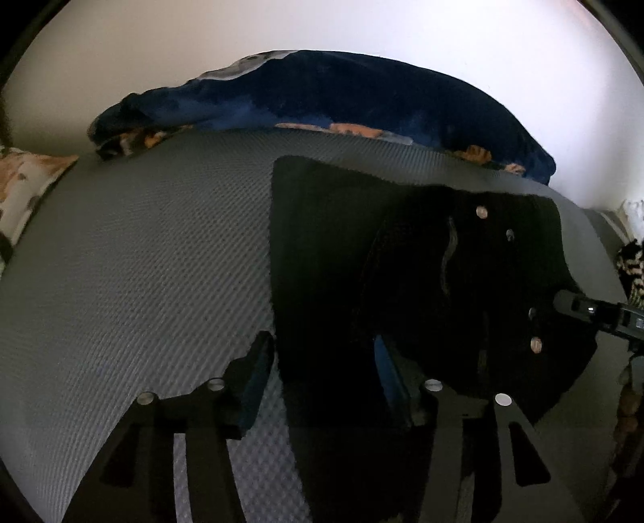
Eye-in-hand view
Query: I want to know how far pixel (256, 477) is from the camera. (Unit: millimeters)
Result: 94 mm
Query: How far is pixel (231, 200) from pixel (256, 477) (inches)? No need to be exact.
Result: 8 in
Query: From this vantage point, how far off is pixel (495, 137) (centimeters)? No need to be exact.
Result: 25 cm
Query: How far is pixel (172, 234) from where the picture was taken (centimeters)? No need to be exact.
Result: 17 cm
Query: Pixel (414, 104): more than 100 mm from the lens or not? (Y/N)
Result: Y
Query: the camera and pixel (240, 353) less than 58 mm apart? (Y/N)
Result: N
